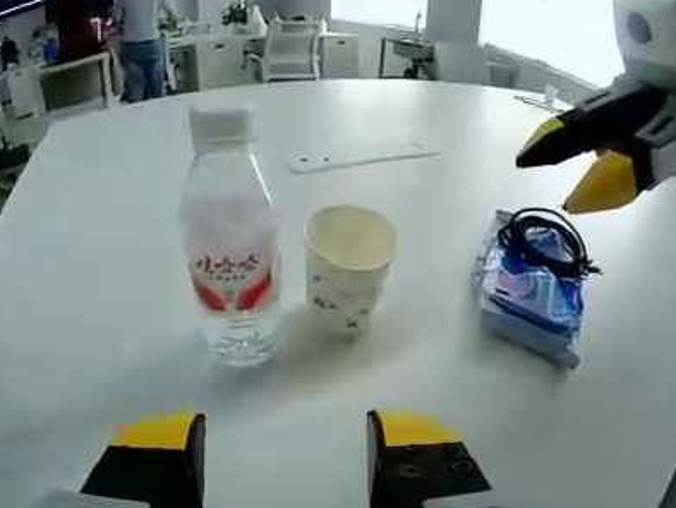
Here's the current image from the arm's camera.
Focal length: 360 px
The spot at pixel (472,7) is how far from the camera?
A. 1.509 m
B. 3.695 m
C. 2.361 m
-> C.
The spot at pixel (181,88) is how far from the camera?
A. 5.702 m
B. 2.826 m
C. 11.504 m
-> B.
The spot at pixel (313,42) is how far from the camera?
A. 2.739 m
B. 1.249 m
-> A.
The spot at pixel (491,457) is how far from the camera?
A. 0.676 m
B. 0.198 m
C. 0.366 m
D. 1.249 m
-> B.
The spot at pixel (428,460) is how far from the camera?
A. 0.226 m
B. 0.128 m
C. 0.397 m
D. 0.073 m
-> D.
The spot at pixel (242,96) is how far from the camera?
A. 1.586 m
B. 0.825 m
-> B.
